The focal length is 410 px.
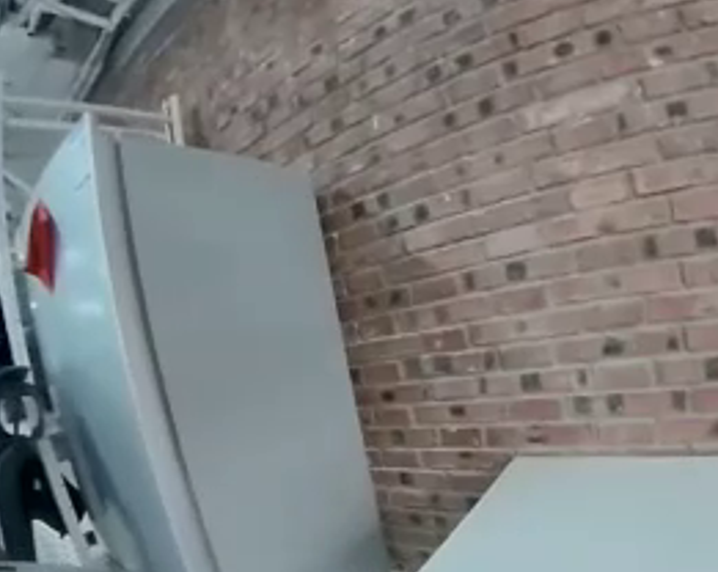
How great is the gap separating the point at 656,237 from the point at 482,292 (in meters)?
0.354

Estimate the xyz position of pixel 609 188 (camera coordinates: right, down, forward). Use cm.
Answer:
(45.7, -19.7, 70.8)

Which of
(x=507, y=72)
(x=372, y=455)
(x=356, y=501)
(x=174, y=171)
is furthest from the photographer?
(x=372, y=455)

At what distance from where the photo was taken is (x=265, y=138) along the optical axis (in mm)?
1209

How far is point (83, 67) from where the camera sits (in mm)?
1600

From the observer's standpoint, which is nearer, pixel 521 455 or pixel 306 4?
pixel 521 455

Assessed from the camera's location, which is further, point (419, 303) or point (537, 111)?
point (419, 303)

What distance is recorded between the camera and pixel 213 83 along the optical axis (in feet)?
4.404

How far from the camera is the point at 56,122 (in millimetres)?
1038

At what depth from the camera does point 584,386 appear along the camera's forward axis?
29.03 inches

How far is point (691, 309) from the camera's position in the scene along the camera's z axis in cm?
62.4

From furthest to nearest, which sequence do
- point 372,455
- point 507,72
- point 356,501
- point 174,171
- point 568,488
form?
point 372,455 > point 356,501 > point 507,72 > point 174,171 > point 568,488

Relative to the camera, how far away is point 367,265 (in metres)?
1.028

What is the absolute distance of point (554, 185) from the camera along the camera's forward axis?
2.518 ft

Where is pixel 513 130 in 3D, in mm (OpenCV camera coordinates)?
(304, -321, 809)

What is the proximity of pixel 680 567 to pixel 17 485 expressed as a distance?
3.528 feet

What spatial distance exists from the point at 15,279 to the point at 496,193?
3.756 feet

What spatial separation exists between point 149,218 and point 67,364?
1.154 ft

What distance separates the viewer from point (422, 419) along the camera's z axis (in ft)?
3.131

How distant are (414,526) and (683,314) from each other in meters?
0.824

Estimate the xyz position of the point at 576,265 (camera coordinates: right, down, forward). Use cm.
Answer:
(41.3, -5.2, 74.8)

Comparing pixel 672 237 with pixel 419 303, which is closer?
pixel 672 237

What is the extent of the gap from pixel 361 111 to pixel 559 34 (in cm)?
47.3
